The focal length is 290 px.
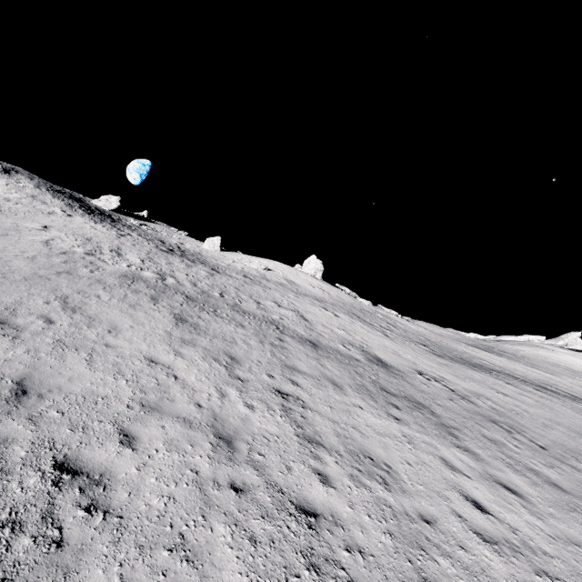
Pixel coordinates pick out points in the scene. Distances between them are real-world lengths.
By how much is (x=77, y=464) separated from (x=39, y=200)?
32.1 metres

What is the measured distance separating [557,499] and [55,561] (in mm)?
12066

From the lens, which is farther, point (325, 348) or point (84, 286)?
point (325, 348)

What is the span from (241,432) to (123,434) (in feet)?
8.28

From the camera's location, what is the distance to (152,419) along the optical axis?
20.9 ft

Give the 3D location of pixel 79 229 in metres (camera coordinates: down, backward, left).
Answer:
(-4.97, -23.58, 17.13)

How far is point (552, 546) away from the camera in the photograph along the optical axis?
6.57 m

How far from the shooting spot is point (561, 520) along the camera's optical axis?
7.59m

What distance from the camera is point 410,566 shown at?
500cm

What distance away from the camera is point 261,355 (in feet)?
39.0

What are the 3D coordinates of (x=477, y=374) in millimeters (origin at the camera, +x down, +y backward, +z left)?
(6157, -21531, -13827)

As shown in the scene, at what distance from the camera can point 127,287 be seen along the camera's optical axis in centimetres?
1430

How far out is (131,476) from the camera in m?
4.89

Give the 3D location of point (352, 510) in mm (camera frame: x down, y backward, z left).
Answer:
(4357, -5773, -1218)

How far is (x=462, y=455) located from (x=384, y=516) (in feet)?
16.2

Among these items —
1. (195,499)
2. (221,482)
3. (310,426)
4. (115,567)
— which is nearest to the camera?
(115,567)

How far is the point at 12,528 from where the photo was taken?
3.63 meters

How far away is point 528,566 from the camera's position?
19.1 feet

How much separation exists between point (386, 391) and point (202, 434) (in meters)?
8.48

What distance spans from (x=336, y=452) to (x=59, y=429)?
5.97 meters

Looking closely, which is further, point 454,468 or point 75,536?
point 454,468

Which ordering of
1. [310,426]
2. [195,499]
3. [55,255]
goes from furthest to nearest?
[55,255] > [310,426] > [195,499]
